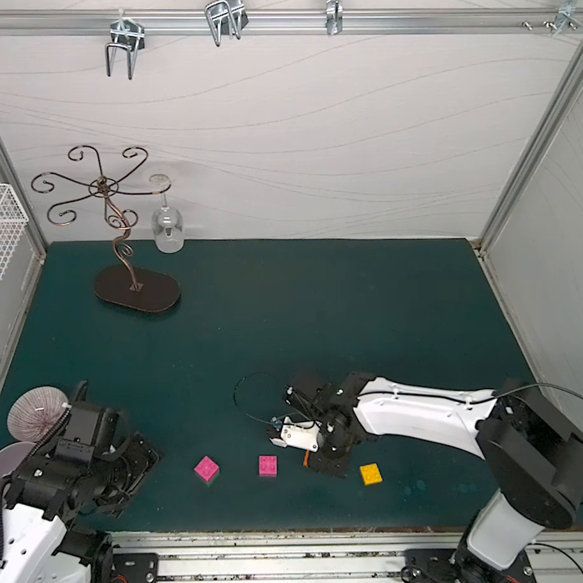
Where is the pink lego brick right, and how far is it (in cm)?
(267, 465), 85.3 cm
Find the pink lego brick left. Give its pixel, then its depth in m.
(207, 469), 0.825 m
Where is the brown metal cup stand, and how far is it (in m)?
(126, 286), 1.116 m
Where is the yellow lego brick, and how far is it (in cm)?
(370, 472), 85.6 cm
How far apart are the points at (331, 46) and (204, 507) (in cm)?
87.7
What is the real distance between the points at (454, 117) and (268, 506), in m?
0.859
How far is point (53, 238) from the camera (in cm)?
125.0
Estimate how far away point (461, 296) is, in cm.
114.0
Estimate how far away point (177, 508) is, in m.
0.825
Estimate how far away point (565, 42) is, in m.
0.899
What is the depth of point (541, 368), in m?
1.068
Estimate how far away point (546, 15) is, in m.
0.807
